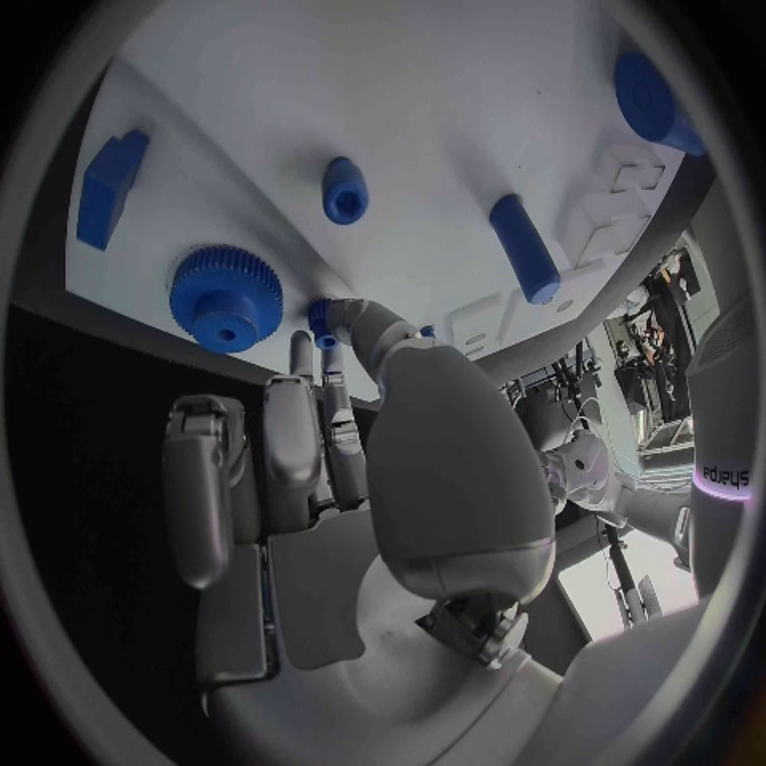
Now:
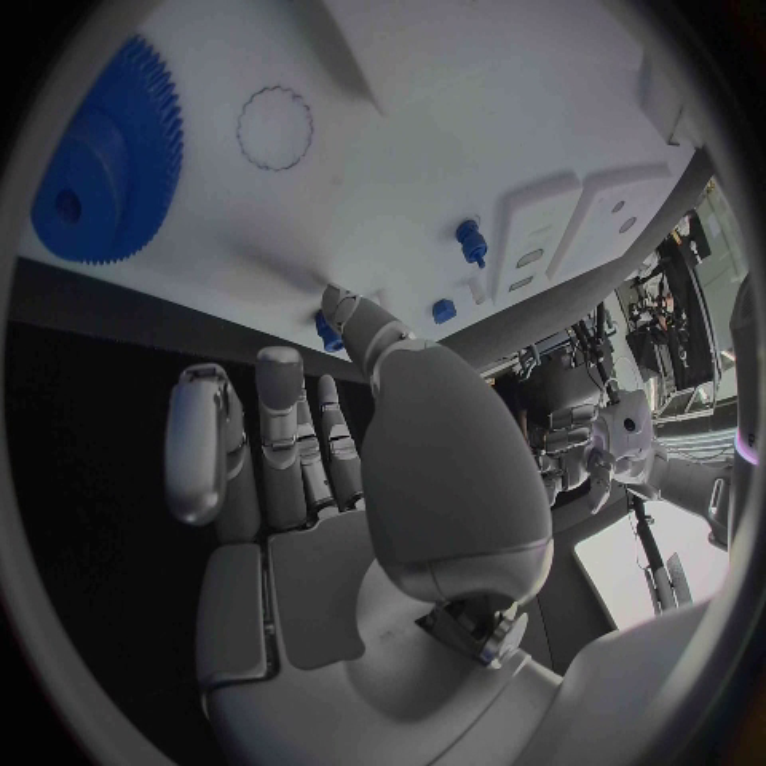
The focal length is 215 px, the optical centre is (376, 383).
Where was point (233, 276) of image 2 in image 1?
[289, 357]
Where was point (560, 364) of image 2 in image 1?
[546, 397]
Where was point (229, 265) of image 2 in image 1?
[288, 353]
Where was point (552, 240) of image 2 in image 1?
[492, 327]
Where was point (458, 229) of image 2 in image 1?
[419, 332]
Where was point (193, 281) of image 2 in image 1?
[266, 358]
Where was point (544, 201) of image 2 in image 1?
[475, 315]
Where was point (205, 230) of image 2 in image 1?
[281, 340]
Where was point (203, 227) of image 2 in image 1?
[280, 338]
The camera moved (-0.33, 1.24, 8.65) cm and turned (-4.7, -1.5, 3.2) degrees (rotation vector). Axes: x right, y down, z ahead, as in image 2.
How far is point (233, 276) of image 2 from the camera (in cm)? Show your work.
In image 1: (289, 357)
Lens distortion: too large to triangulate
Estimated depth ≈ 8.1 cm
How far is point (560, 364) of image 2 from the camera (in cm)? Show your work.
In image 1: (546, 397)
Lens distortion: too large to triangulate
Estimated depth ≈ 114.9 cm
